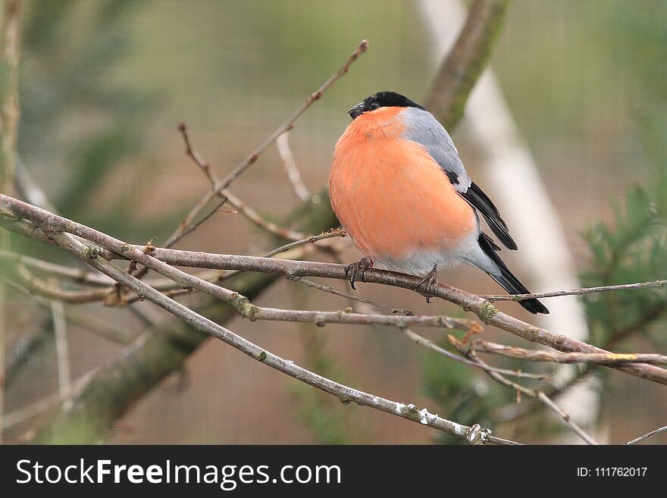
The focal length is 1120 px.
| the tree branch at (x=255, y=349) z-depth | 22.4 inches. |
